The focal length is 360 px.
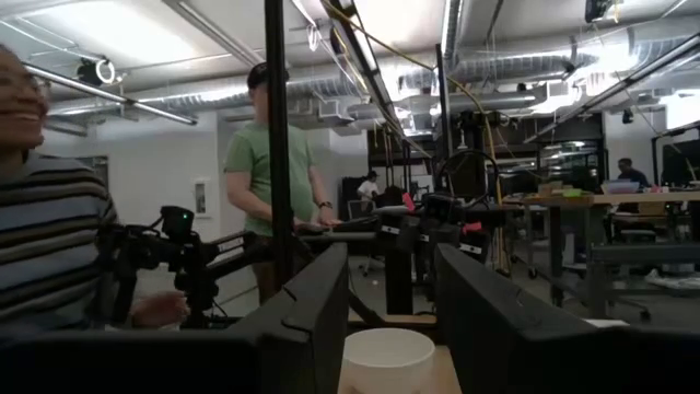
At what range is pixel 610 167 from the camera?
5.356 metres

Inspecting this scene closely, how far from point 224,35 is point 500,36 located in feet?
10.889

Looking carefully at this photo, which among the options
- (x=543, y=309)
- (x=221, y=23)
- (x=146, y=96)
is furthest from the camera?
(x=146, y=96)

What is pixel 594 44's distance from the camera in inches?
168.84

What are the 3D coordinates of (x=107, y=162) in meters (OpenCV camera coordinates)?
(-4.017, -0.597, 5.753)

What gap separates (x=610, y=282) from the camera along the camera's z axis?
2.524 metres

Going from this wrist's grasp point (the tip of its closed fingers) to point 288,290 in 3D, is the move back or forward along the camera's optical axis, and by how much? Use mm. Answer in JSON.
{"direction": "back", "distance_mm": 35}

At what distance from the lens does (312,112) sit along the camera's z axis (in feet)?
18.956

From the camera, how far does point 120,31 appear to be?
3.956 m

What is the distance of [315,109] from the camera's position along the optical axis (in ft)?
18.848

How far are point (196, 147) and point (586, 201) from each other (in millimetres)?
5446

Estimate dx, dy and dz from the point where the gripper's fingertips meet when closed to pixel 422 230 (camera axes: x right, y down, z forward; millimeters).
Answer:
(107, 34, 494)

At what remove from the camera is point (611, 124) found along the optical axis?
5.432 m

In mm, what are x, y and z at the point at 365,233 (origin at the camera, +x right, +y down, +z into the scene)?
(43, 121, 1253)

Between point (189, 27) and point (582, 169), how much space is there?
19.251 feet

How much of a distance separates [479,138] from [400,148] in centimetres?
415.9

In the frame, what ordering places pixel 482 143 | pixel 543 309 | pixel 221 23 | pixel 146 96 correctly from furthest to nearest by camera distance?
pixel 146 96, pixel 221 23, pixel 482 143, pixel 543 309

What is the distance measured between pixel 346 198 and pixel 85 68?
156.08 inches

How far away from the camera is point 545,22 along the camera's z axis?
13.641 feet

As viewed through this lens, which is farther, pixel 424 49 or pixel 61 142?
pixel 61 142

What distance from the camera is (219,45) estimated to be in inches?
160.65

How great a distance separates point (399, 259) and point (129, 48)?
4.761 meters

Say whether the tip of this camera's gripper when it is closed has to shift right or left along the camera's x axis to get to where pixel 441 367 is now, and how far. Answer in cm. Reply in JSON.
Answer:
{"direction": "right", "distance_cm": 14.4}

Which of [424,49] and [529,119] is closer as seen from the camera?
[424,49]

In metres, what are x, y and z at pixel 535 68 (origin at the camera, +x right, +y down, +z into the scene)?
(2.408, -1.730, 4.675)

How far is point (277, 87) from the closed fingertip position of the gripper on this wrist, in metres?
0.779
